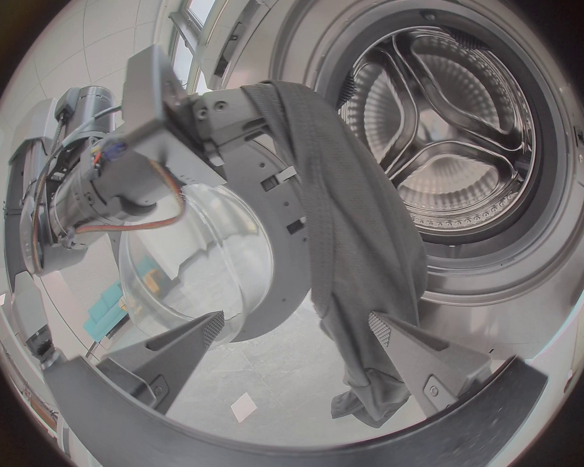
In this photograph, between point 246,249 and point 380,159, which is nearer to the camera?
point 246,249

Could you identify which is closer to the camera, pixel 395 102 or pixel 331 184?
pixel 331 184

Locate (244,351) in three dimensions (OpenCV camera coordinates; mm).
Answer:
(-208, 506, 563)

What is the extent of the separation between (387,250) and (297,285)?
21.1cm

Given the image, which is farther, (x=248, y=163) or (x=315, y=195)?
(x=248, y=163)

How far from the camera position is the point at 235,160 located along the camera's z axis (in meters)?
0.21

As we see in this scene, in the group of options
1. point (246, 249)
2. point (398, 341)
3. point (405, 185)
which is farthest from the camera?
point (405, 185)

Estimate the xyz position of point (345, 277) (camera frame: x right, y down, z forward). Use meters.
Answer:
(0.031, 0.026, 0.088)

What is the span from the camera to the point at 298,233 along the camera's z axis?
0.25 m

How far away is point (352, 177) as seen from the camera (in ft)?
0.26

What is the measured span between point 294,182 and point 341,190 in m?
0.17

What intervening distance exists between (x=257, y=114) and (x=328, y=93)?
0.14m

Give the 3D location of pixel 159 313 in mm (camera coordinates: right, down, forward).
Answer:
(-303, 182, 268)

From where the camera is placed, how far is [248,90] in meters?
0.07

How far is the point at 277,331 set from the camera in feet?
1.95

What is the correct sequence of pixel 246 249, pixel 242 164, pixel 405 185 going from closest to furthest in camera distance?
pixel 242 164 < pixel 246 249 < pixel 405 185

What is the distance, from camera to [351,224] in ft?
0.27

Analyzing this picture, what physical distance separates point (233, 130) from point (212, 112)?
1.5 cm

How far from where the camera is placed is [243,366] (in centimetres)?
49.5

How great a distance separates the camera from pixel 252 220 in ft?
0.77

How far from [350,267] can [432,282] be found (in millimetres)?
219

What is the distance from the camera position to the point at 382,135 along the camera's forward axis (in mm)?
350

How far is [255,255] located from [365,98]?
476 mm
